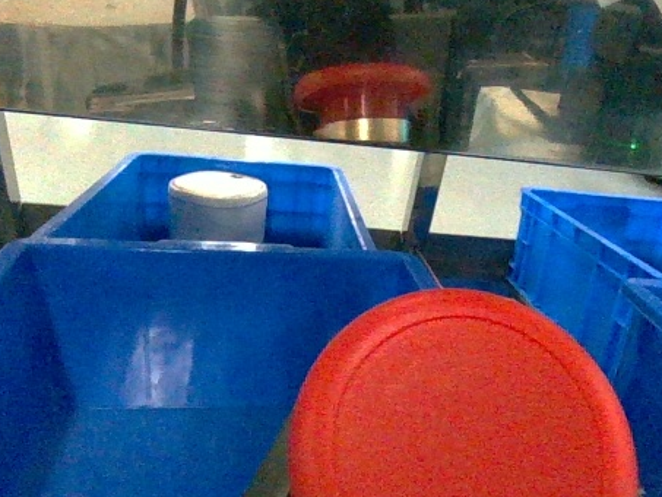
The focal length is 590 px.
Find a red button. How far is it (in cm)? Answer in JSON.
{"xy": [463, 446], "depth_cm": 6.3}
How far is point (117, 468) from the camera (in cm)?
50.0
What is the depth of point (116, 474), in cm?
49.5
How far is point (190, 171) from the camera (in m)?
0.937
